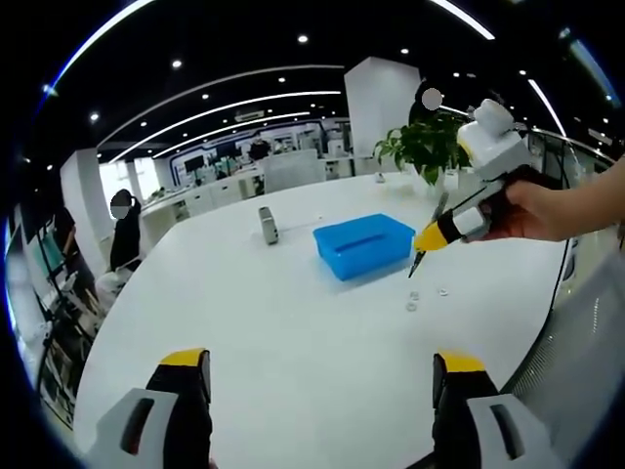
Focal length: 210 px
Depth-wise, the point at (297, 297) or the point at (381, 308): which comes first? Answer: point at (381, 308)
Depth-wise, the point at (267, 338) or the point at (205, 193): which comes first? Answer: point at (267, 338)
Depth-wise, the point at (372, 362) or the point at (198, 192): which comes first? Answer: point at (372, 362)
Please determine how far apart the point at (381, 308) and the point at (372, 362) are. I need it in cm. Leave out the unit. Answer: 8.9
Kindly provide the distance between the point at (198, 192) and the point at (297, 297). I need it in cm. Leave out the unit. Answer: 256.8
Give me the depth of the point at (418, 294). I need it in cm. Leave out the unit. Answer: 28.9
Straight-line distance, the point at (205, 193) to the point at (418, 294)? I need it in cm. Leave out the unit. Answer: 267.0
